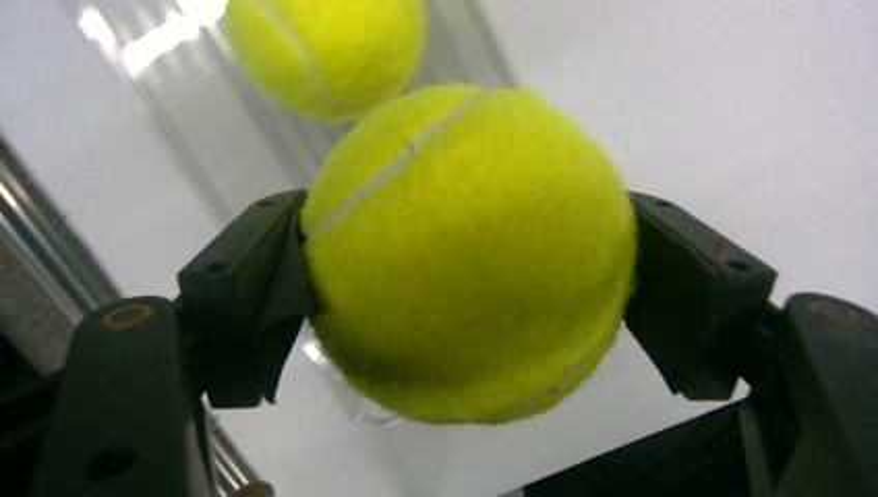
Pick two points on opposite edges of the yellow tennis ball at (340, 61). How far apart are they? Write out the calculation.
Physical span ≈ 6.1 cm
Edge pixels: (241, 61), (417, 61)
Span in pixels = 417 - 241 = 176 px
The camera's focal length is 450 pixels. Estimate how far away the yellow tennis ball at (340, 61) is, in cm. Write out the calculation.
Distance from the camera = focal length × physical span / span in pixels = 450 × 6.1 / 176 = 15.6 cm
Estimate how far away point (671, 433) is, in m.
0.25
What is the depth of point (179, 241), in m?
0.21
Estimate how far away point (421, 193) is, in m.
0.06
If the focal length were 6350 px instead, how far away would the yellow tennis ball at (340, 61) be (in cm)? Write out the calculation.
Distance from the camera = focal length × physical span / span in pixels = 6350 × 6.1 / 176 = 220.1 cm
